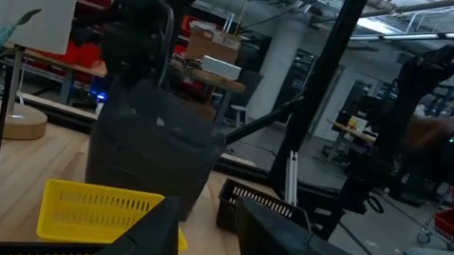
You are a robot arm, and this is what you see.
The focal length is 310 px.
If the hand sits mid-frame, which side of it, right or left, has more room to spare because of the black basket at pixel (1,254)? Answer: Right.
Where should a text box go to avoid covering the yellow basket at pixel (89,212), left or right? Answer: Right.
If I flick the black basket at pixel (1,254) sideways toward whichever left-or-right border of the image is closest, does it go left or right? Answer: Left.
